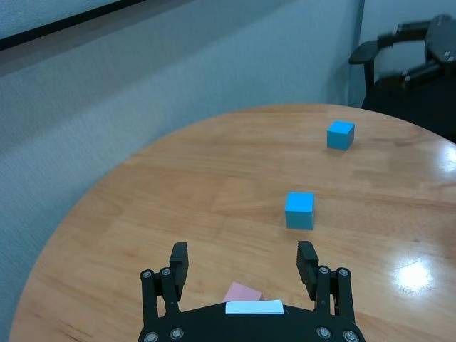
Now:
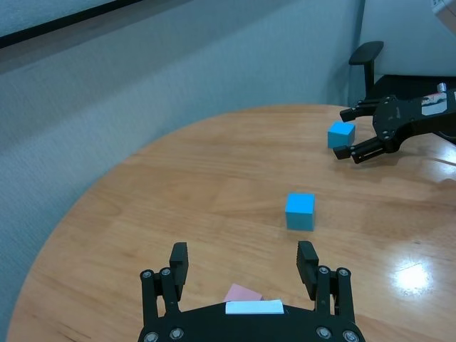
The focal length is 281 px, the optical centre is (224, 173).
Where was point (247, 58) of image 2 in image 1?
[247, 58]
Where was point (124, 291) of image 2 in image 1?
[125, 290]
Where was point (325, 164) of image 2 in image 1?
[325, 163]
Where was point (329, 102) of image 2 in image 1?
[329, 101]
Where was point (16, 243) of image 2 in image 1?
[18, 243]
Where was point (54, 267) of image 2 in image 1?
[56, 267]
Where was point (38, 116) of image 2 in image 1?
[39, 117]
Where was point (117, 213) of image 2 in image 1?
[118, 213]
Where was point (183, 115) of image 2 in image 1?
[183, 115]
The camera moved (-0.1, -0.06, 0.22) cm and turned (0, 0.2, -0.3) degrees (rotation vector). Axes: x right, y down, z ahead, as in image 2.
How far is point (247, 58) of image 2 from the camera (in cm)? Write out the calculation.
In image 1: (247, 58)
Lens distortion: small
With the camera's turn undone = (247, 58) rotated by (0, -0.2, 0.3) degrees = (247, 58)
Shift in x = 247 - 247 = 0 px, too small to triangulate
Depth by eye ≈ 74.3 cm
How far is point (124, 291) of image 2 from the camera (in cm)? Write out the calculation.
In image 1: (125, 290)
Lens distortion: small
With the camera's turn undone = (125, 290) rotated by (0, -0.2, 0.3) degrees = (123, 290)
Shift in x = 123 - 124 = -1 px, too small to triangulate
Depth by eye ≈ 31.2 cm
